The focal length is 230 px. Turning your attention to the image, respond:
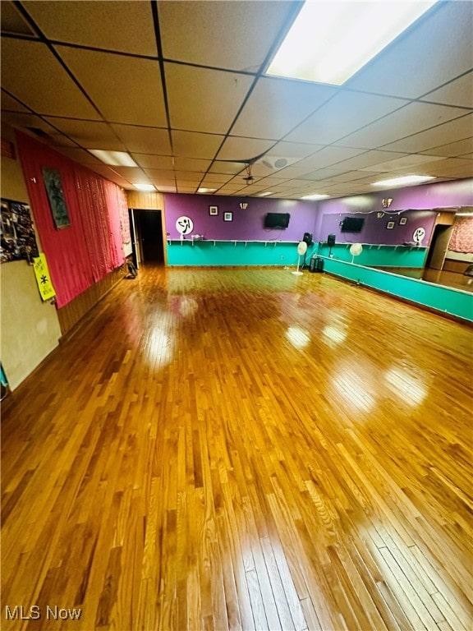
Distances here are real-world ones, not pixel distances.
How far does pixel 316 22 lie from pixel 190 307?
425 centimetres

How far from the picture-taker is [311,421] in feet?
7.18

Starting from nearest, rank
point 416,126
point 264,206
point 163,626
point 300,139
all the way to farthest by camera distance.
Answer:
point 163,626, point 416,126, point 300,139, point 264,206

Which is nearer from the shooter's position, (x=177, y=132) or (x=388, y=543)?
(x=388, y=543)

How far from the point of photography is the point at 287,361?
3152 mm

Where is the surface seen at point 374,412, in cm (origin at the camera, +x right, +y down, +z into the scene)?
(136, 96, 232)

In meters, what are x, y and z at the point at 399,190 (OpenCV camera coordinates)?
(4.20, -3.22, 6.03)

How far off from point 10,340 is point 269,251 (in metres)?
8.58

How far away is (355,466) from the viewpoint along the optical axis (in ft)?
5.90

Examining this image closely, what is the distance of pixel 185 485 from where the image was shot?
63.8 inches

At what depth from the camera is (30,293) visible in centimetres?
268

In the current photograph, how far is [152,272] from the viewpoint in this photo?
27.1 ft

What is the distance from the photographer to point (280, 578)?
1199mm

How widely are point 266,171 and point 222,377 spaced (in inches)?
156

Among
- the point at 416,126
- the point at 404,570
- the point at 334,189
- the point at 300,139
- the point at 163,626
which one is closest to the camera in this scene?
the point at 163,626

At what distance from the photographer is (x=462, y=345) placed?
3799 mm

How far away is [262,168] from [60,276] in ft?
12.4

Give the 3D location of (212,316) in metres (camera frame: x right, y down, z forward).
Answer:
(-0.47, 0.02, 4.56)

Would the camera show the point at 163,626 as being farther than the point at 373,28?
No

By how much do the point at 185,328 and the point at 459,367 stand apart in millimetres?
3995

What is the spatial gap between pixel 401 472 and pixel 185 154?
4519 millimetres

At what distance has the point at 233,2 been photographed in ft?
3.64

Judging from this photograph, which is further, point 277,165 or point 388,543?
point 277,165
